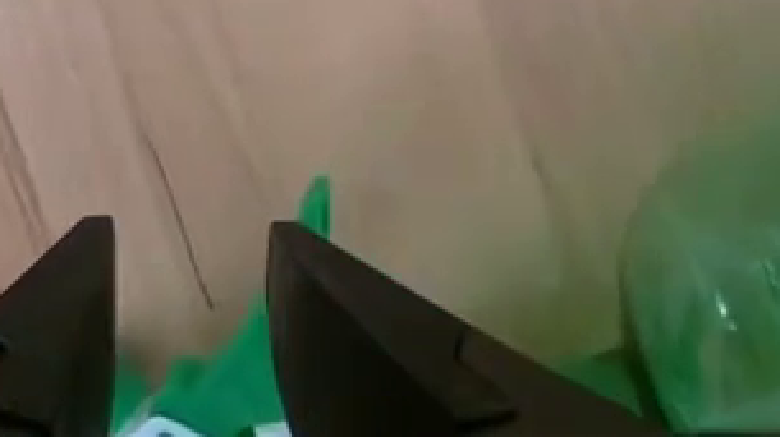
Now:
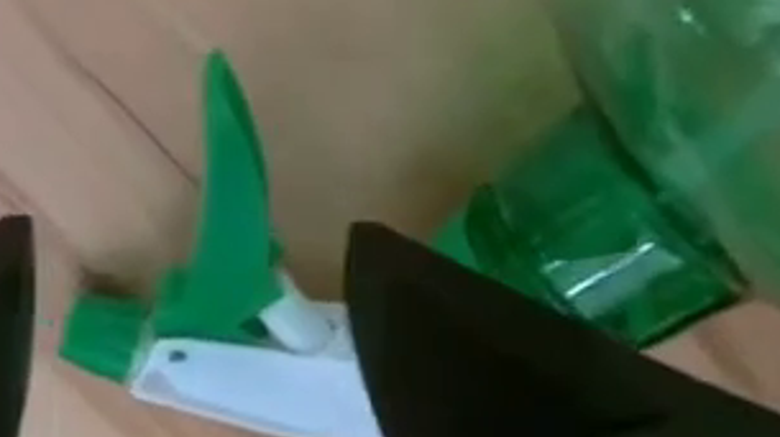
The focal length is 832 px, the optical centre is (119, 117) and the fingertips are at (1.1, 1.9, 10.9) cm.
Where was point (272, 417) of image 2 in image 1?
out of view
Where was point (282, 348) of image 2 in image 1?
out of view
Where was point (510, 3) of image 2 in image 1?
[532, 229]
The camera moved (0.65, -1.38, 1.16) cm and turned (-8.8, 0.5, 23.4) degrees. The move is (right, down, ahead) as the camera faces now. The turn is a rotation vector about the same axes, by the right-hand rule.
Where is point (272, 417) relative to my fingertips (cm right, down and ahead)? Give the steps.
Match in image 1: out of view, so can't triangulate
Depth by eye ≈ 15.4 cm
Right of the camera = (x - centre x) * depth / focal length = (272 - 119) * 15.4 / 832 = 2.8 cm
Down from the camera = (y - centre y) * depth / focal length = (417 - 117) * 15.4 / 832 = 5.6 cm
Offset = (right, down, depth) - fingertips = (2.8, 5.6, 15.4) - (1.1, 1.9, 10.9) = (1.7, 3.7, 4.5) cm
Between the fingers? no
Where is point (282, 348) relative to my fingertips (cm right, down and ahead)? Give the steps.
Match in image 1: out of view, so can't triangulate
Depth by eye ≈ 14.4 cm
Right of the camera = (x - centre x) * depth / focal length = (282 - 119) * 14.4 / 832 = 2.8 cm
Down from the camera = (y - centre y) * depth / focal length = (348 - 117) * 14.4 / 832 = 4.0 cm
Offset = (right, down, depth) - fingertips = (2.8, 4.0, 14.4) - (1.1, 1.9, 10.9) = (1.7, 2.1, 3.5) cm
Between the fingers? no
